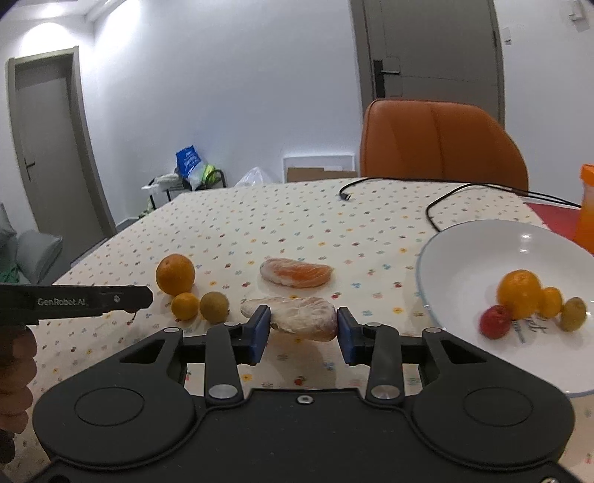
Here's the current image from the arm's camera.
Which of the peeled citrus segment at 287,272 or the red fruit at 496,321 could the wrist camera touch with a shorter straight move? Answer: The red fruit
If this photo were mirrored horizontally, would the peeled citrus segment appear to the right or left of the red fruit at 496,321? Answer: Right
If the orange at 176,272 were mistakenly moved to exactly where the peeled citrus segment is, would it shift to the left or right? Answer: Right
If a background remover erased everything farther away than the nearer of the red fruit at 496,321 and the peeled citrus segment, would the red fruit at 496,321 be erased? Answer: No
